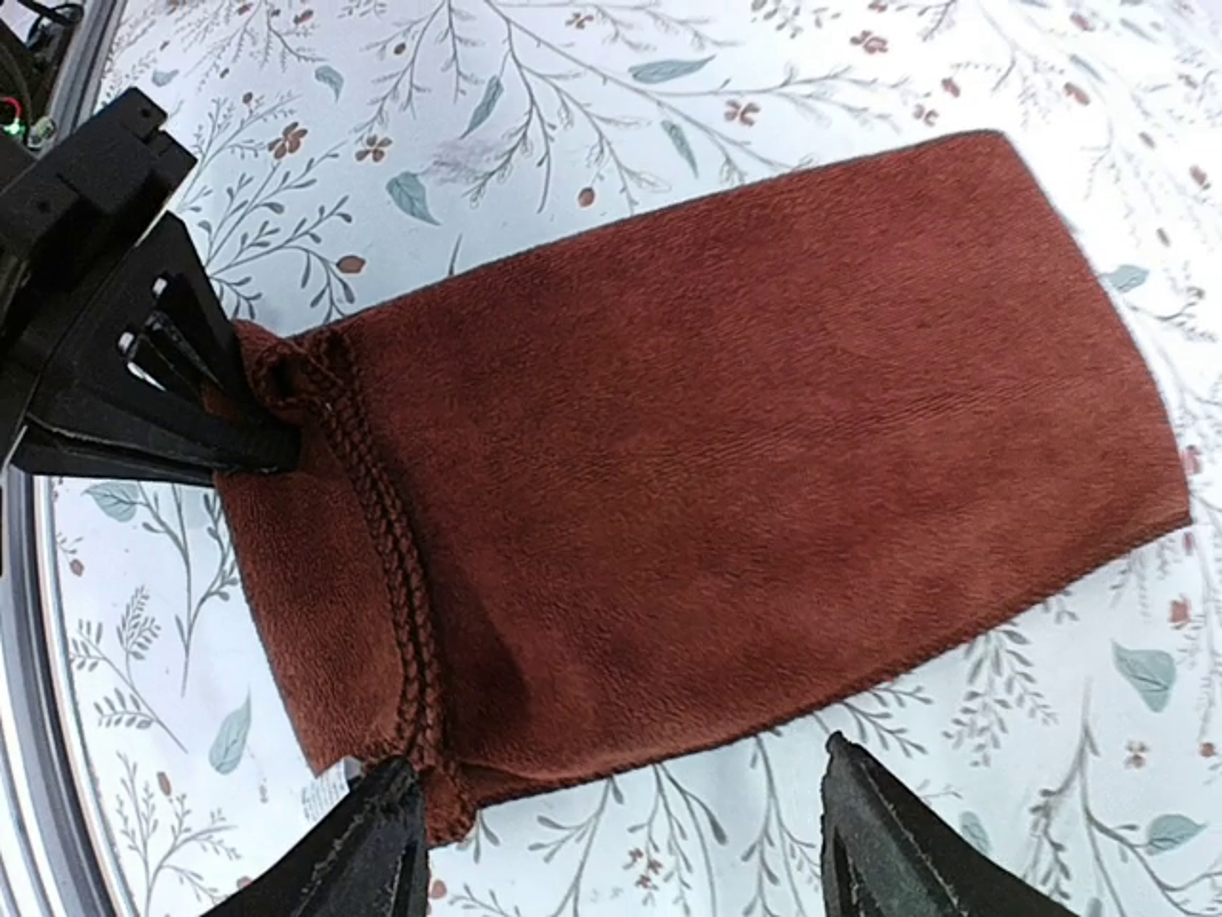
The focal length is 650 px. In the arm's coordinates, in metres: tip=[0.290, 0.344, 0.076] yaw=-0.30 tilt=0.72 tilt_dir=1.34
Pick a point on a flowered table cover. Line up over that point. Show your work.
Flowered table cover: at (388, 144)
Where the gripper would land: (637, 730)
Offset right in the picture ≈ -0.090 m
Offset up in the picture ≈ 0.202 m
Picture right, in the arm's axes = (cos(yaw), sin(yaw)) = (cos(-0.30), sin(-0.30)) = (0.955, -0.296)
Picture up, in the arm's axes = (-sin(yaw), cos(yaw)) = (0.296, 0.955)
Move = offset right * picture right + offset up * picture up = -0.090 * (0.955, -0.296) + 0.202 * (0.296, 0.955) = (-0.026, 0.220) m
New position = tip + move = (0.290, 0.344) + (-0.026, 0.220) = (0.264, 0.564) m
Distance to move = sqrt((-0.026)^2 + 0.220^2) = 0.222 m
Lined up before moving (within 0.02 m)? 0.222 >= 0.02, so no
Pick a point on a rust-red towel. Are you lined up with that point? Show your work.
Rust-red towel: at (652, 486)
Where the gripper would land: (637, 730)
Offset right in the picture ≈ 0.005 m
Offset up in the picture ≈ 0.062 m
Picture right, in the arm's axes = (cos(yaw), sin(yaw)) = (cos(-0.30), sin(-0.30)) = (0.955, -0.296)
Picture up, in the arm's axes = (-sin(yaw), cos(yaw)) = (0.296, 0.955)
Move = offset right * picture right + offset up * picture up = 0.005 * (0.955, -0.296) + 0.062 * (0.296, 0.955) = (0.023, 0.058) m
New position = tip + move = (0.290, 0.344) + (0.023, 0.058) = (0.313, 0.402) m
Distance to move = sqrt(0.023^2 + 0.058^2) = 0.062 m
Lined up (within 0.02 m)? 0.062 >= 0.02, so no
